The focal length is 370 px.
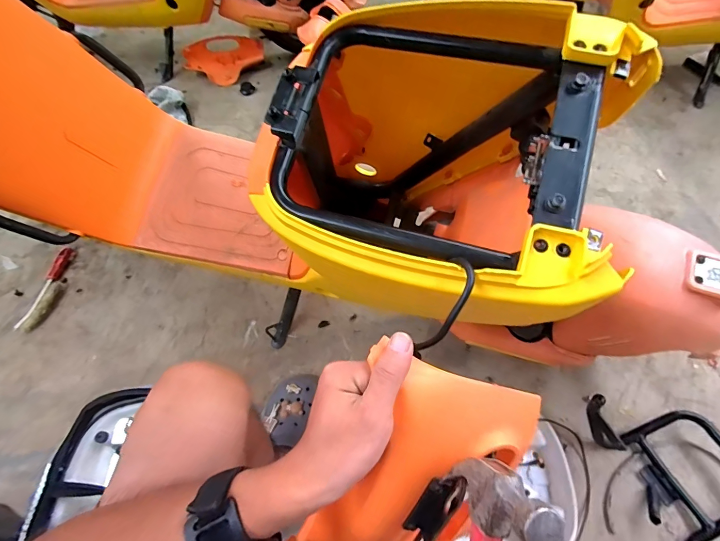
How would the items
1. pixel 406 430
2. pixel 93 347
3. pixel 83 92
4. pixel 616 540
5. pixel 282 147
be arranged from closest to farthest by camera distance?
pixel 406 430, pixel 282 147, pixel 616 540, pixel 83 92, pixel 93 347

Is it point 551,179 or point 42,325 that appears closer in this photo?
point 551,179

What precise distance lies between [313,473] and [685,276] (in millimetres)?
473

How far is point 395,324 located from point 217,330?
1.320 feet

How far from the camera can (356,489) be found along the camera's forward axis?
0.30 m

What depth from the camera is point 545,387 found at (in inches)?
28.84

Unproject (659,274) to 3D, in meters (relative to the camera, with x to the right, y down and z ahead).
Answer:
(0.363, 0.005, 0.444)

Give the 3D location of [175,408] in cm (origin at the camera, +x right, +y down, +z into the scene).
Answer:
(-15.7, 11.7, 31.1)

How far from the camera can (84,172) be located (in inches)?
31.56

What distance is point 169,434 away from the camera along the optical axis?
29.8 cm

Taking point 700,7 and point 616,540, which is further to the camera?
point 700,7

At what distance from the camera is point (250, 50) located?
134.5 cm

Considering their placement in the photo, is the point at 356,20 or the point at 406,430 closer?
the point at 406,430

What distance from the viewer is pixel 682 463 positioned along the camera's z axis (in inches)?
26.03

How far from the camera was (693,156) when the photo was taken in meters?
1.06

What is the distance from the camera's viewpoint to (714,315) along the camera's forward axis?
45.4 cm

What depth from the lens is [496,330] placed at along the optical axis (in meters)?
0.60

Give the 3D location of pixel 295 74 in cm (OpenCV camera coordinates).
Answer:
(-6.1, -18.5, 34.7)

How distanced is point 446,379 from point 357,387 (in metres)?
0.07

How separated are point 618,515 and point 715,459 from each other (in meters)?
0.21

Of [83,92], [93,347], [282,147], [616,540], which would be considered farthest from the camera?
[93,347]

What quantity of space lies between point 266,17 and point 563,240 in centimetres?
129.3

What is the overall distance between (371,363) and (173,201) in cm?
60.1
